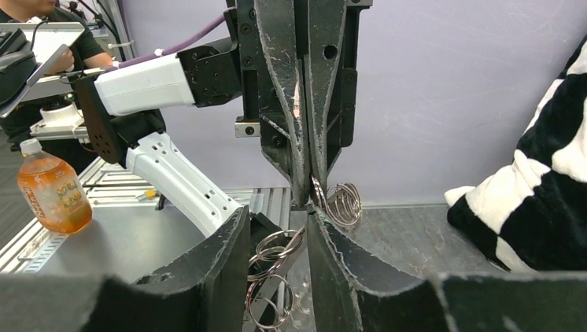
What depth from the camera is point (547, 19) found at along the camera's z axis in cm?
61.0

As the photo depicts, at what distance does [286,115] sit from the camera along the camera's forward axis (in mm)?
169

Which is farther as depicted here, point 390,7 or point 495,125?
point 495,125

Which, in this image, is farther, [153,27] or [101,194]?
[101,194]

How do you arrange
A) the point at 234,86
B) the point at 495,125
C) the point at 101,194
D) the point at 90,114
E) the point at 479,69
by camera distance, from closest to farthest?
the point at 234,86 → the point at 90,114 → the point at 479,69 → the point at 495,125 → the point at 101,194

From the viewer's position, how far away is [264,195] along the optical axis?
2.577 feet

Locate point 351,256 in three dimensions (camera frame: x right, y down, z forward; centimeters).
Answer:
(1.5, 2.4, 9.0)

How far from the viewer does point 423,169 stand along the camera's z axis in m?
0.767

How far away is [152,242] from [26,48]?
38.4 cm

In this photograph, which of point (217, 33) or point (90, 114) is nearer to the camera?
point (90, 114)

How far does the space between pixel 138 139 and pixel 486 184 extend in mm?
565

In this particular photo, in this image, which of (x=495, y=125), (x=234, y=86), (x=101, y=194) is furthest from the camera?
(x=101, y=194)

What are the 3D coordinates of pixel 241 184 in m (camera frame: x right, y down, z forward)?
(-0.125, 0.044, 0.809)

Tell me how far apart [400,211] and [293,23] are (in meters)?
0.595

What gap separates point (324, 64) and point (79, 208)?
698mm

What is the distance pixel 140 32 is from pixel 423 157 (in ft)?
2.064

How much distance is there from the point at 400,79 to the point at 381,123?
95 mm

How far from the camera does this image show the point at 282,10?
17.9 cm

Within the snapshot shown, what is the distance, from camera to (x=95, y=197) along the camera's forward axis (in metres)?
0.803

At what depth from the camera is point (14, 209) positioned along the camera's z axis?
6.804 ft

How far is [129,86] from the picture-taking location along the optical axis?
0.396 m

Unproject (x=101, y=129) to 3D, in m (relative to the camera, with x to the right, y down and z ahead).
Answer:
(-0.254, -0.048, 0.442)

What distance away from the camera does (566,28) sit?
61.7cm
